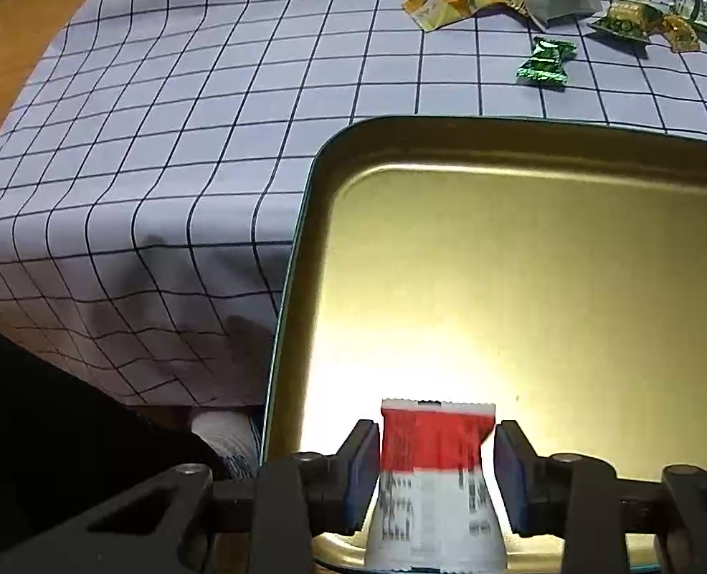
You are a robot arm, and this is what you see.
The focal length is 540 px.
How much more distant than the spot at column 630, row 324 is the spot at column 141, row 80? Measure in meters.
Around 0.176 m.

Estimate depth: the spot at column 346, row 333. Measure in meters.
Around 0.233 m.

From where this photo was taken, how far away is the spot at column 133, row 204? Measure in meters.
Around 0.306 m.

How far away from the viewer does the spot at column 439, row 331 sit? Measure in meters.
Around 0.229 m.

